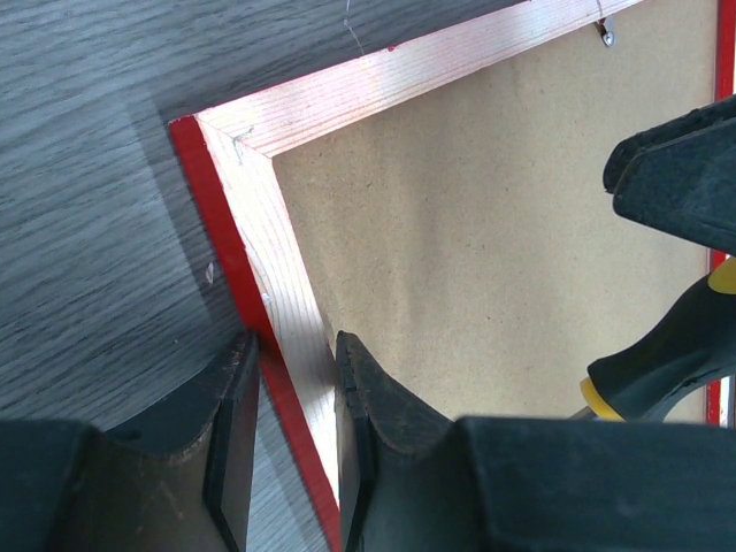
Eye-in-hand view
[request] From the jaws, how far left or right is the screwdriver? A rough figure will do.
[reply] 0.10 m to the right
